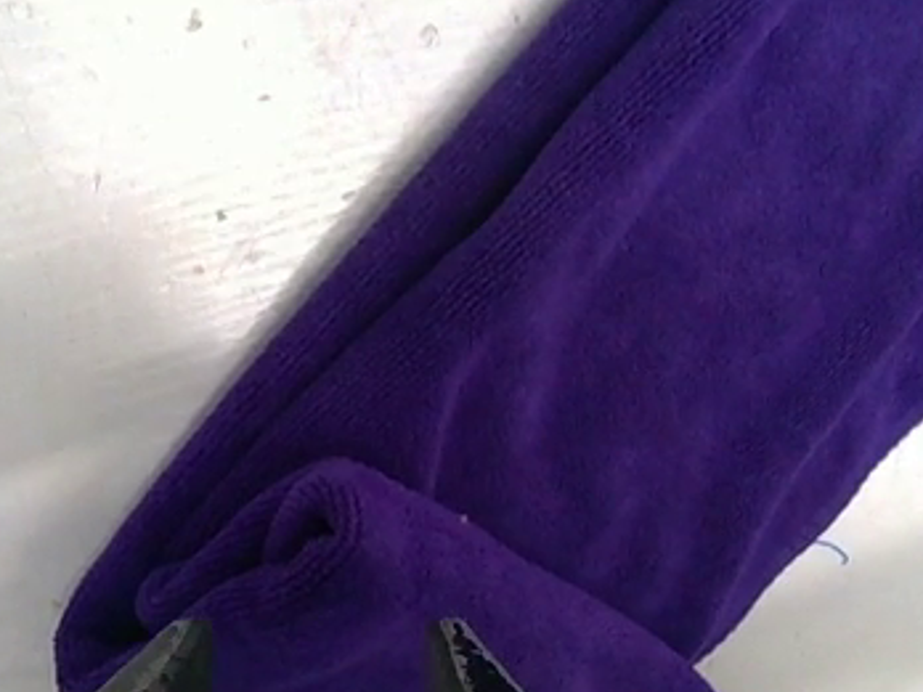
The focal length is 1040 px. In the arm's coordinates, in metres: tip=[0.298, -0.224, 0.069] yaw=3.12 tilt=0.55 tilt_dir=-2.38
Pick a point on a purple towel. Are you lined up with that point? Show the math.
Purple towel: at (765, 200)
Going straight down, the gripper lands at: (214, 470)
Offset right in the picture ≈ 0.124 m
Offset up in the picture ≈ 0.041 m
Picture right, in the arm's axes = (cos(yaw), sin(yaw)) = (cos(3.12), sin(3.12)) = (-1.000, 0.022)
Picture up, in the arm's axes = (-sin(yaw), cos(yaw)) = (-0.022, -1.000)
Move = offset right * picture right + offset up * picture up = 0.124 * (-1.000, 0.022) + 0.041 * (-0.022, -1.000) = (-0.125, -0.038) m
New position = tip + move = (0.298, -0.224) + (-0.125, -0.038) = (0.173, -0.262) m
Distance to move = sqrt((-0.125)^2 + (-0.038)^2) = 0.131 m
Lined up (within 0.02 m)? 0.131 >= 0.02, so no
